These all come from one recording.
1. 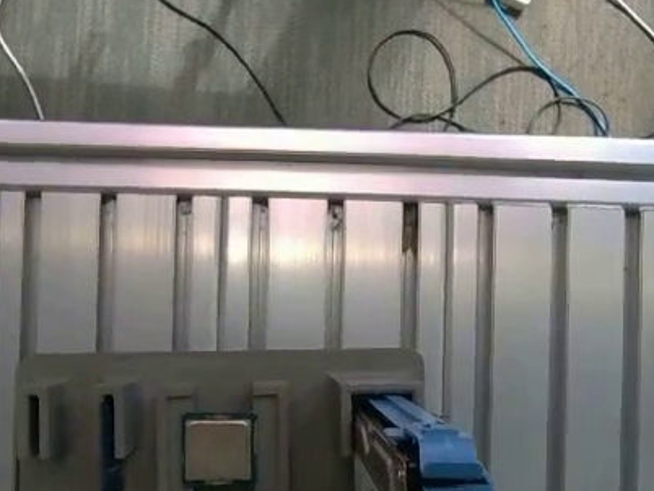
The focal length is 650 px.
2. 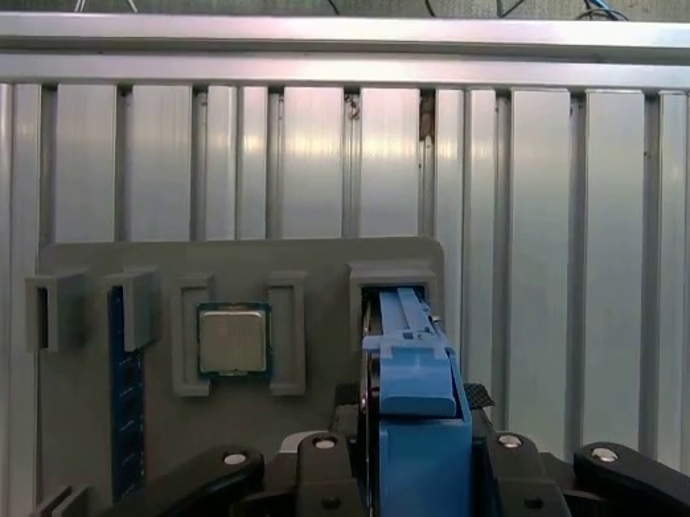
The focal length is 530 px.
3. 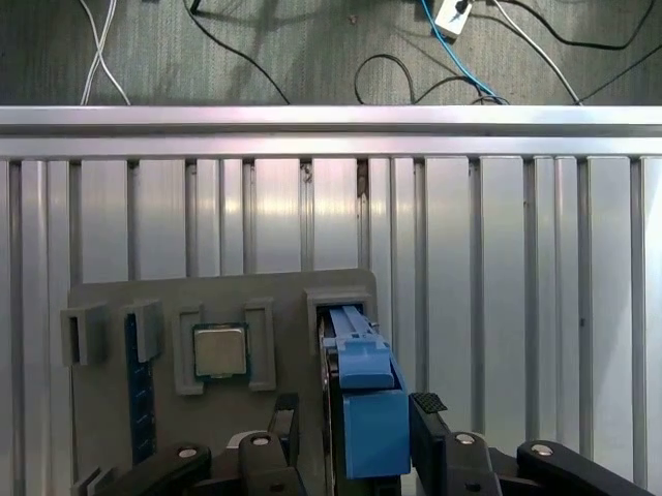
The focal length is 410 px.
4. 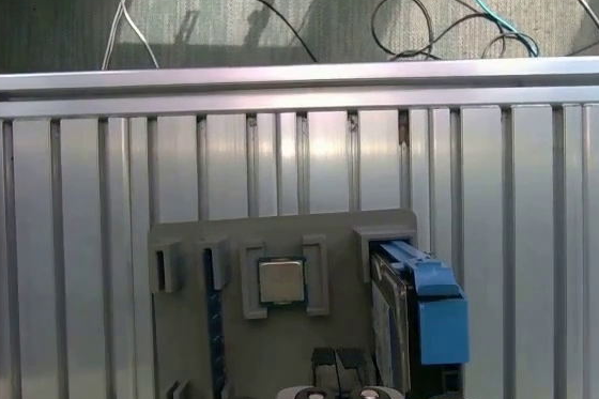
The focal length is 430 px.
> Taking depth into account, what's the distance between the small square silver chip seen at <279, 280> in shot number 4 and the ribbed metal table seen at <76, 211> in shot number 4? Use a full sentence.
Measured point to point, the small square silver chip seen at <279, 280> in shot number 4 and the ribbed metal table seen at <76, 211> in shot number 4 are 175 mm apart.
